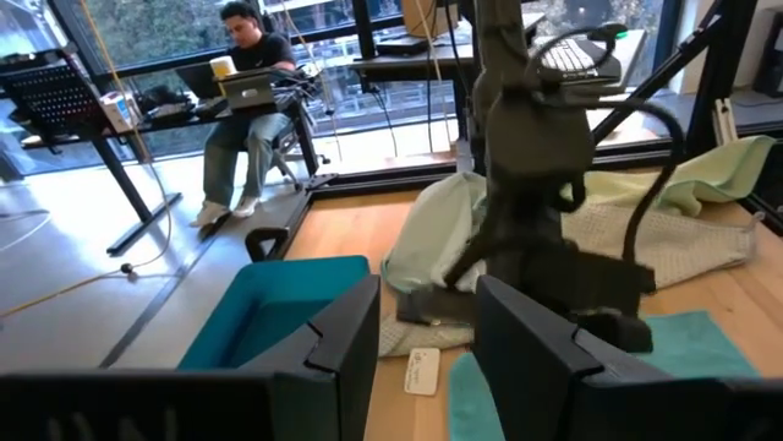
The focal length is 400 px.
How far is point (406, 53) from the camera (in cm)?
119.7
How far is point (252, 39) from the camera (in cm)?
262.7
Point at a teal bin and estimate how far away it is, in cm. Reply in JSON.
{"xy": [282, 289], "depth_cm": 56.8}
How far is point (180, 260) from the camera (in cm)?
241.9
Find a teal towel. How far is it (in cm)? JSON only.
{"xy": [694, 353], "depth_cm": 40.1}
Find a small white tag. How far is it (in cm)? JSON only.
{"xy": [425, 357], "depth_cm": 45.1}
